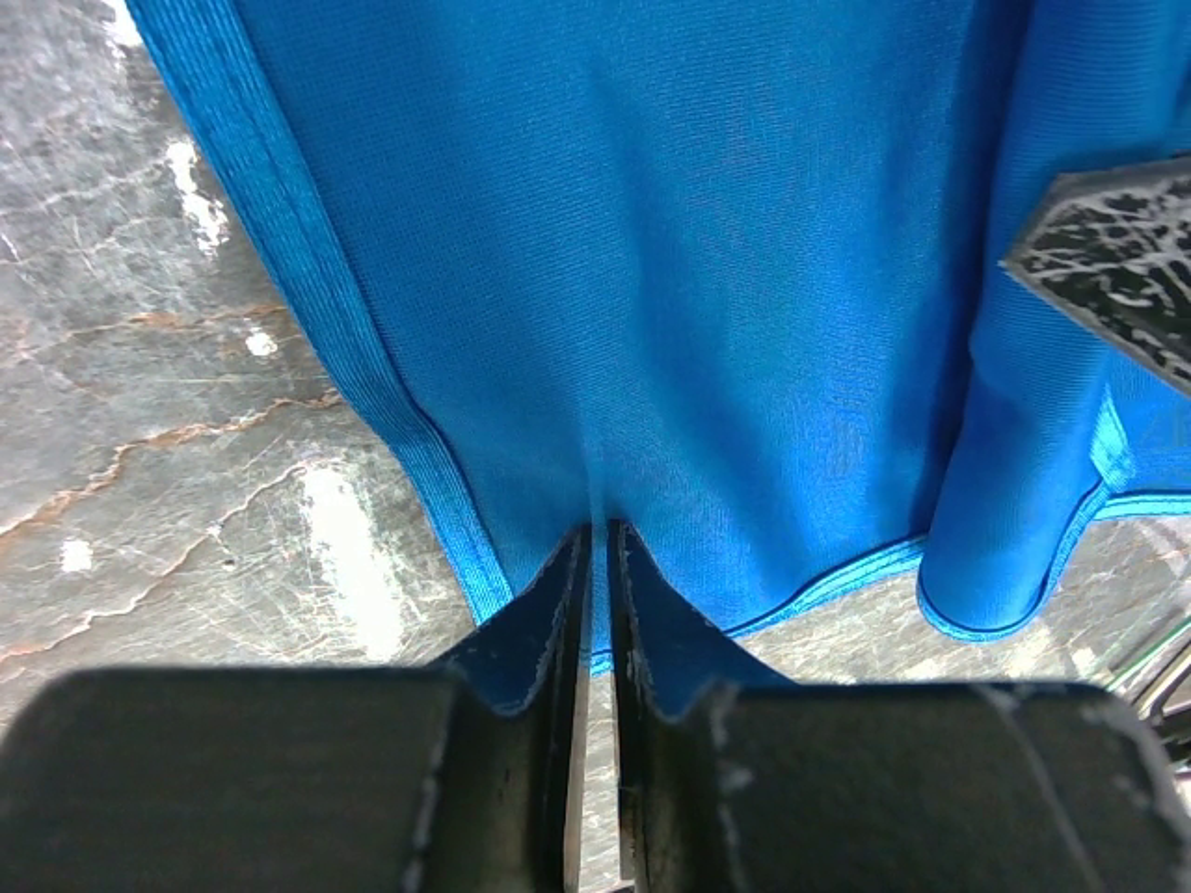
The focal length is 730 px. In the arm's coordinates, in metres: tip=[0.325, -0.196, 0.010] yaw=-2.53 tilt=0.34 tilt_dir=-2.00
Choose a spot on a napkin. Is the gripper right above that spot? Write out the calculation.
Napkin: at (670, 242)
Spot straight below the gripper: (598, 541)
Gap right in the picture ~ 0.013 m
Gap up in the picture ~ 0.063 m
Picture right, in the arm's axes = (cos(yaw), sin(yaw)) = (cos(-2.53), sin(-2.53)) = (-0.819, -0.574)
Picture up, in the arm's axes = (-sin(yaw), cos(yaw)) = (0.574, -0.819)
Move = gap right * picture right + gap up * picture up = 0.013 * (-0.819, -0.574) + 0.063 * (0.574, -0.819) = (0.026, -0.059) m
Target = tip + move = (0.325, -0.196) + (0.026, -0.059) = (0.351, -0.255) m
Length of the move = sqrt(0.026**2 + (-0.059)**2) = 0.064 m
Lined up (within 0.02 m)? 0.064 >= 0.02, so no
